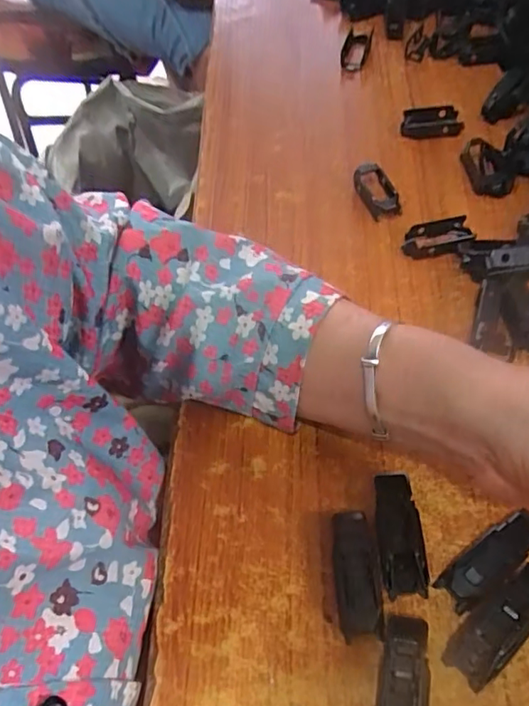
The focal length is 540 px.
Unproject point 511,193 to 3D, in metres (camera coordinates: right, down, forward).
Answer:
(0.189, -0.117, 0.424)

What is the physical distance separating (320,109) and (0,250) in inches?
14.49

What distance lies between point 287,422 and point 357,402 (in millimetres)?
51

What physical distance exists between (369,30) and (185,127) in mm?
234

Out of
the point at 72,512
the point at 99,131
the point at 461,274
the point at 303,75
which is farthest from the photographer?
the point at 99,131

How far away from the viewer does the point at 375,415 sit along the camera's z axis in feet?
0.828

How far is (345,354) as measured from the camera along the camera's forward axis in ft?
0.832

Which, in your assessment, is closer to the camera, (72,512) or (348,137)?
(72,512)

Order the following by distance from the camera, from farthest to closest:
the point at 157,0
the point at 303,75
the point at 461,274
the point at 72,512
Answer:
the point at 157,0 → the point at 303,75 → the point at 461,274 → the point at 72,512

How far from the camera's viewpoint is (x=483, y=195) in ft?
1.387

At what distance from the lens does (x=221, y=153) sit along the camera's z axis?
490 mm

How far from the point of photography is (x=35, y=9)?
118.0 centimetres

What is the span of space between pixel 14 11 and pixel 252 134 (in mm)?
952

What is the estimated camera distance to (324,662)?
0.245 metres

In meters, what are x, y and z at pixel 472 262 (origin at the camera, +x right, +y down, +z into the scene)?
(0.143, -0.058, 0.374)

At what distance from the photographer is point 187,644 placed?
25.7 centimetres

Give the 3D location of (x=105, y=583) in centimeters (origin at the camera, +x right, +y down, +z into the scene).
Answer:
(-7.3, 10.7, 24.0)

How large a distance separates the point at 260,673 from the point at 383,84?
0.494m

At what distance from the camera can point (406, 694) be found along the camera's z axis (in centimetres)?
22.8

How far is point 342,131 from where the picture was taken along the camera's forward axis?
1.606 ft

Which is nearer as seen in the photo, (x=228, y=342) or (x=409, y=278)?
(x=228, y=342)

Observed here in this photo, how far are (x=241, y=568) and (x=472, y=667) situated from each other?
126 millimetres

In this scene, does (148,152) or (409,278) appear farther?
(148,152)
